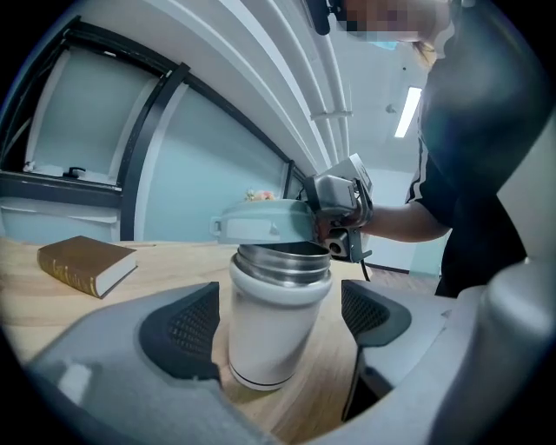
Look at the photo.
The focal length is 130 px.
Prompt: So how far away from us is the surface at x=313, y=139 in this picture in cm? No need to be exact. Say it as you would aloud.
Response: One hundred fifty-nine centimetres

Prompt: How far is the white travel cup @ x=279, y=334 from me, looking through this camera in cm? No need to be exact. Say it as you would aloud.
Response: Eight centimetres

Prompt: Which is nearer in depth, the surface at x=294, y=183 or the surface at x=284, y=195?
Response: The surface at x=284, y=195

Prompt: Hey, which is nearer the camera, the surface at x=169, y=229 or the surface at x=385, y=190?
Response: The surface at x=169, y=229

Prompt: Where along the depth axis is the surface at x=266, y=293, counting from the camera in cm? No need to be exact. Say it as you would aloud.
Response: Seven centimetres

Prompt: What's the range from the camera to the surface at x=312, y=292 in cm? No need to be exact. Say it as you would aloud.
Response: Eight centimetres

Prompt: Not the pixel distance, the real one: how far is the white travel cup @ x=279, y=334 from the surface at x=385, y=190 in cm? No need to be exact. Say it as you would aloud.
Response: Three hundred eighty-three centimetres

